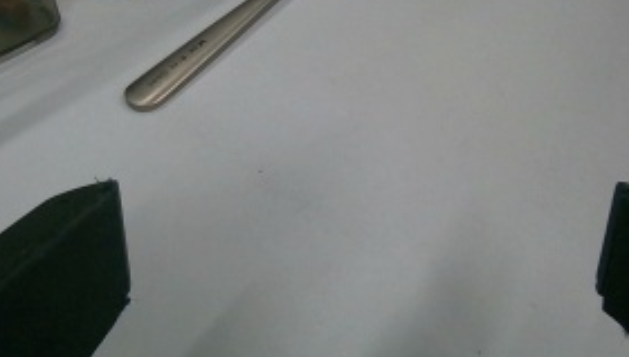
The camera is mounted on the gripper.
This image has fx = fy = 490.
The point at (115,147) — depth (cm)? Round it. ~15 centimetres.
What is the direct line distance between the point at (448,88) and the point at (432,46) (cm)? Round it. ~3 centimetres.
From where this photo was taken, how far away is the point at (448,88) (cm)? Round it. ~19 centimetres.
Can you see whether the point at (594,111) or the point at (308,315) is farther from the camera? The point at (594,111).
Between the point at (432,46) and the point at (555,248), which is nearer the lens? The point at (555,248).
